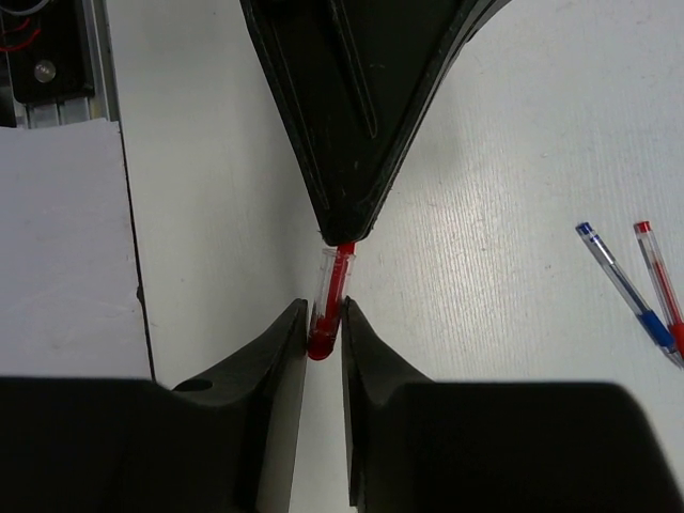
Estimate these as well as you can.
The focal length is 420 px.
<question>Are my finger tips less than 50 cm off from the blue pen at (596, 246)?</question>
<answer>Yes.</answer>
